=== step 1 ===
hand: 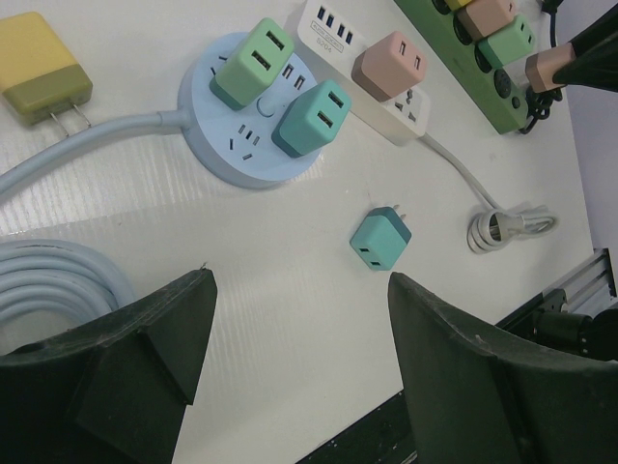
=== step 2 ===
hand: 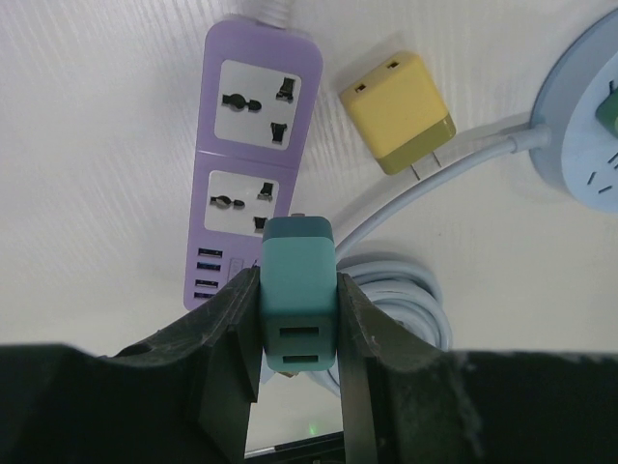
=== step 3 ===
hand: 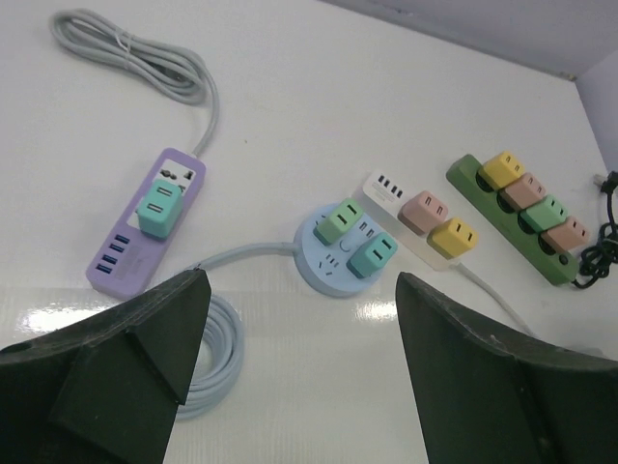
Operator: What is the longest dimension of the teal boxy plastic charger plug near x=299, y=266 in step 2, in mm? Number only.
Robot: 56
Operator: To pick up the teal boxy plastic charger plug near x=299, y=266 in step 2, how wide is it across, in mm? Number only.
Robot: 25
